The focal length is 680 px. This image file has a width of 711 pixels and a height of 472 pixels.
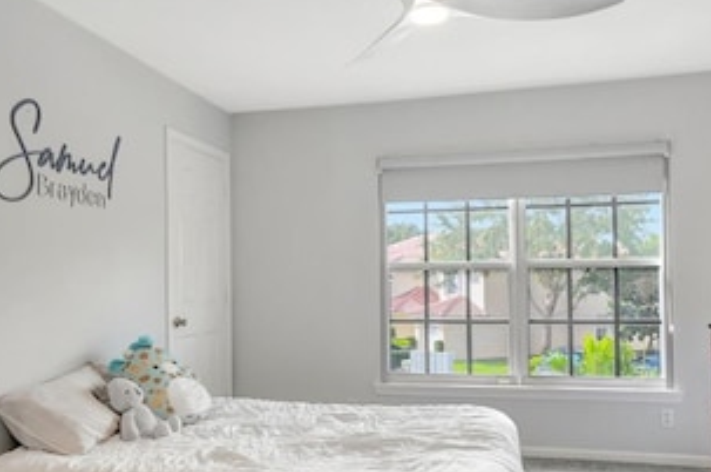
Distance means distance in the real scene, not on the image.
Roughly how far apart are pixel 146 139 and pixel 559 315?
2933mm

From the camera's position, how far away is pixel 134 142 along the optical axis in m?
3.97

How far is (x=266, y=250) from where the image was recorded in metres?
5.17

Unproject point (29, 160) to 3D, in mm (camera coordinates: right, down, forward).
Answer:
(-1483, -334, 3096)

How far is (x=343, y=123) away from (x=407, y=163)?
0.58m

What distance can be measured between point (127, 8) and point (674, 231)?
11.5 ft

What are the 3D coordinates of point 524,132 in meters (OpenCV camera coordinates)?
(1.15, -0.69, 4.73)

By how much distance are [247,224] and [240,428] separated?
7.49 feet

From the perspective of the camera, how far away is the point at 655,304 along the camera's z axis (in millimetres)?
4525

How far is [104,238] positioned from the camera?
3642 mm

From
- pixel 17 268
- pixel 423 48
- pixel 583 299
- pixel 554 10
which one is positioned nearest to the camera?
pixel 554 10

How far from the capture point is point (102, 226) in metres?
3.63

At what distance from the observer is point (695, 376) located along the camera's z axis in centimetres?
434

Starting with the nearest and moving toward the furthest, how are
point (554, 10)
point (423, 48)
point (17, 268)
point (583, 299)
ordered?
point (554, 10), point (17, 268), point (423, 48), point (583, 299)

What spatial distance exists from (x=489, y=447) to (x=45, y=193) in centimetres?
231

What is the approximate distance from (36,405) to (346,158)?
290 centimetres

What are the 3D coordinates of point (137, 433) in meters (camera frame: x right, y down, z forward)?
(-0.98, 0.89, 2.99)

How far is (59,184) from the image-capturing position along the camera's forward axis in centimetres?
330

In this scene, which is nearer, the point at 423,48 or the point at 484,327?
the point at 423,48

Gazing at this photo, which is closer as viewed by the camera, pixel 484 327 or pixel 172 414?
pixel 172 414

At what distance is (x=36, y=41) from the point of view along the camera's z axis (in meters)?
3.19

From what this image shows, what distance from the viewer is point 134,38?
12.2 feet

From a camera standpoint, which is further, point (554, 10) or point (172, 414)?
point (172, 414)
